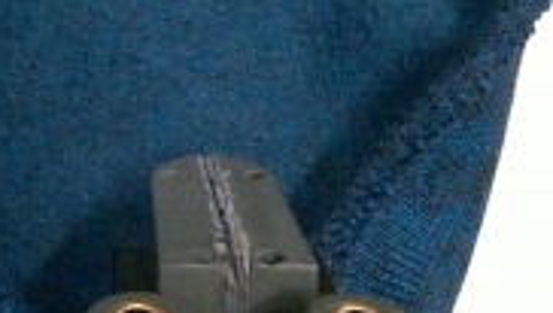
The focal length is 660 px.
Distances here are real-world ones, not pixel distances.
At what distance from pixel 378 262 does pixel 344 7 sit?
0.07m

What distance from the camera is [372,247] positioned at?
10.4cm

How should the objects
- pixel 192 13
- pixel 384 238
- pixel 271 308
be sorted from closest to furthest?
1. pixel 271 308
2. pixel 384 238
3. pixel 192 13

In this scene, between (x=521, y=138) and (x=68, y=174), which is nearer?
(x=68, y=174)

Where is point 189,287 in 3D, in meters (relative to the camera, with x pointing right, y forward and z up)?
(-0.010, 0.078, -0.016)

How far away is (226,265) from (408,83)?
0.238 ft

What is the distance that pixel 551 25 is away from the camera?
16.9 centimetres

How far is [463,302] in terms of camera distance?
130 mm

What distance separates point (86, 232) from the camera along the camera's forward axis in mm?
110

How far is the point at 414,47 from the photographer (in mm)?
145

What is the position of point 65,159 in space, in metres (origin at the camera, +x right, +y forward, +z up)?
(-0.038, 0.115, -0.001)

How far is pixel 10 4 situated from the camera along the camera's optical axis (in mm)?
125

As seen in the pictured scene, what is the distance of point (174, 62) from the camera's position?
132mm

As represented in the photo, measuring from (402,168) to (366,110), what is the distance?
0.085 ft

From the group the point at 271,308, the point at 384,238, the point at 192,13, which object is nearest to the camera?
the point at 271,308

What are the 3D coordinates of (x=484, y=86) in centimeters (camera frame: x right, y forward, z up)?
(3.6, 12.8, 1.2)

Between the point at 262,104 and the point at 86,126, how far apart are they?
3.6 centimetres

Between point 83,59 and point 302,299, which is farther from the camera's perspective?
point 83,59

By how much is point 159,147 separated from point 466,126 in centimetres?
5.5

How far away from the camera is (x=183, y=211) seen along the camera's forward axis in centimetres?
9.0

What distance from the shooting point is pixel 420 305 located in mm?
104
